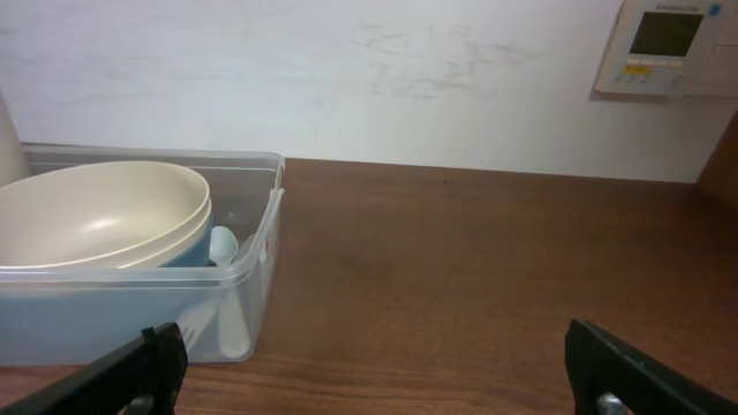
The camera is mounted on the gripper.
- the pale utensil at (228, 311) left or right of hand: left
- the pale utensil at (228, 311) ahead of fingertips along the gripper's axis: 123 mm
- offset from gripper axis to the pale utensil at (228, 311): 91 mm left, 95 mm down
